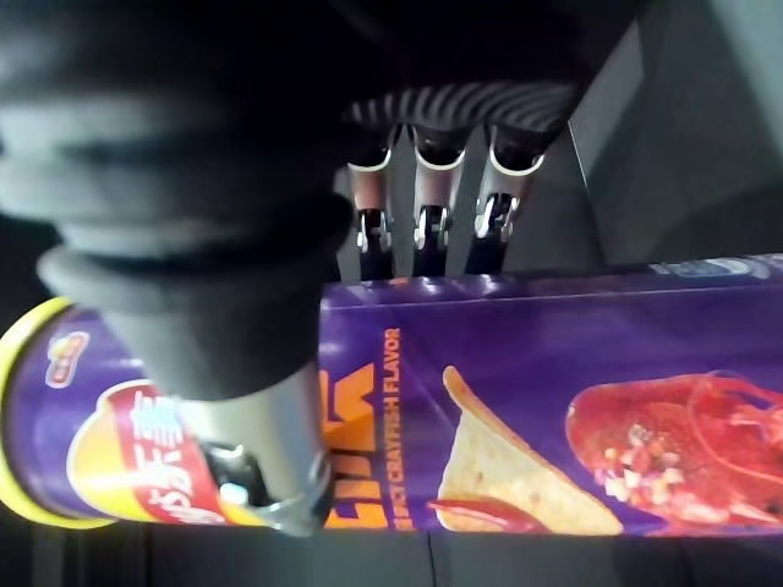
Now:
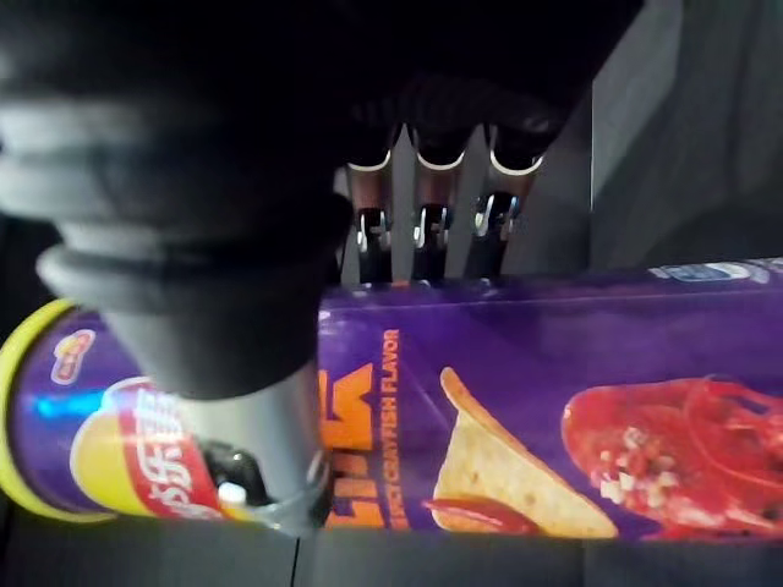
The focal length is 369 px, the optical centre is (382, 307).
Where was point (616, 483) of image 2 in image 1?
moved
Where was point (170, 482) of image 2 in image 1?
moved
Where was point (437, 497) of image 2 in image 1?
moved
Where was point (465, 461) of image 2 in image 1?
moved
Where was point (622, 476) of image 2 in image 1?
moved
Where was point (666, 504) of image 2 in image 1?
moved
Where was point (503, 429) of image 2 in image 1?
moved
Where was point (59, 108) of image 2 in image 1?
on the gripper
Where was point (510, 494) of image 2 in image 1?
moved
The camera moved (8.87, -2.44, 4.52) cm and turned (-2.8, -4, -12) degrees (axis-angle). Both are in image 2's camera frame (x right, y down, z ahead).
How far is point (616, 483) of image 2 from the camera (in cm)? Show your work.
In image 1: it moved, so can't triangulate
Depth by eye ≈ 8.3 cm
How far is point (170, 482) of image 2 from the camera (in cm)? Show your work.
In image 1: it moved, so can't triangulate
Depth by eye ≈ 10.0 cm
